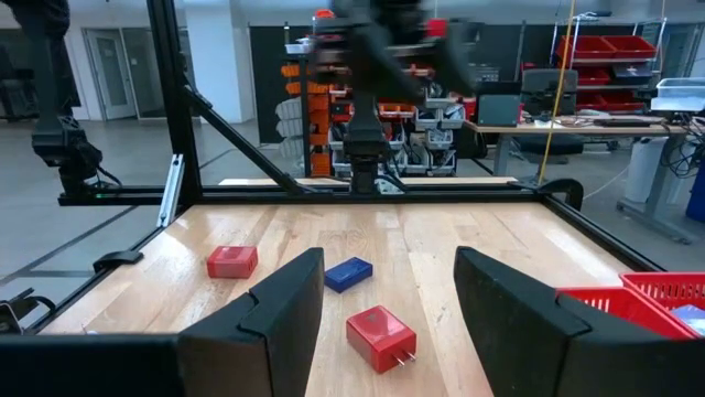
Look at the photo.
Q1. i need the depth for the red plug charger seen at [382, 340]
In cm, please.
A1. About 32.5 cm.

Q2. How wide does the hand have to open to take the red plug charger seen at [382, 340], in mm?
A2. About 61 mm.

